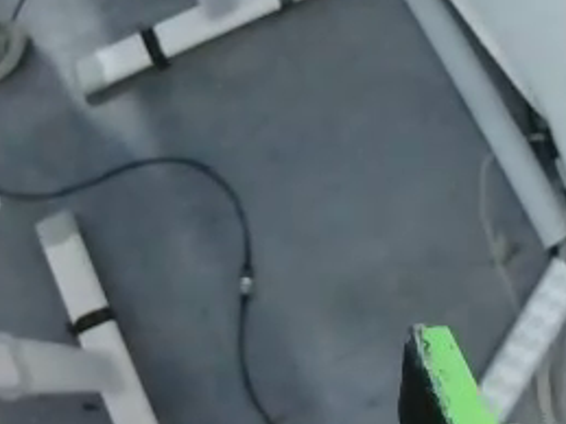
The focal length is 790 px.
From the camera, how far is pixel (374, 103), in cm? Somewhere near 126.7 centimetres.
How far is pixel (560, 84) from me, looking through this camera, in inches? Around 41.0 inches.
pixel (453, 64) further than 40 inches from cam yes
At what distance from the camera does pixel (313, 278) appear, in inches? Maybe 47.8 inches.
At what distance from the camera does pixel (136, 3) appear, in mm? Estimated at 1321 millimetres.
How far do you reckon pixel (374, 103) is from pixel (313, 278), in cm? It's about 30.0 centimetres.
